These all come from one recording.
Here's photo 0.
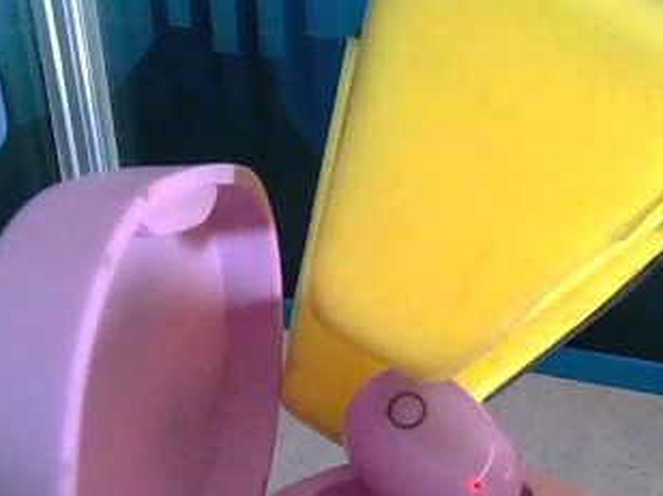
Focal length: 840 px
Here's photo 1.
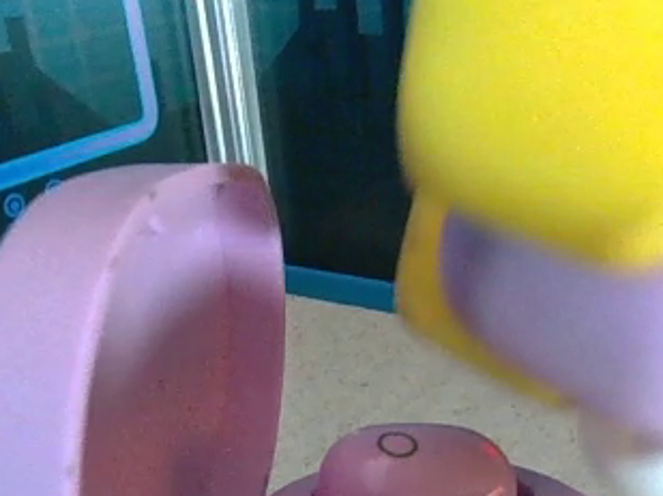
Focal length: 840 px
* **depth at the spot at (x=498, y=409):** 55.1 cm
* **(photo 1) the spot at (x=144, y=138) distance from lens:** 74.0 cm
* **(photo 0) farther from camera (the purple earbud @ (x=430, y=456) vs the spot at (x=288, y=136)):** The spot at (x=288, y=136)
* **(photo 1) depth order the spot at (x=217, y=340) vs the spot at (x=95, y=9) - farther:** The spot at (x=95, y=9)
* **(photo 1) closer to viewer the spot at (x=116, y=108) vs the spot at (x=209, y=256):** The spot at (x=209, y=256)
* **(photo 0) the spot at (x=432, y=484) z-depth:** 8.0 cm
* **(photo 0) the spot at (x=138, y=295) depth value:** 7.4 cm
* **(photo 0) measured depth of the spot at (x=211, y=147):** 78.0 cm
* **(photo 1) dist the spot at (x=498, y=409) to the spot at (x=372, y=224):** 27.1 cm
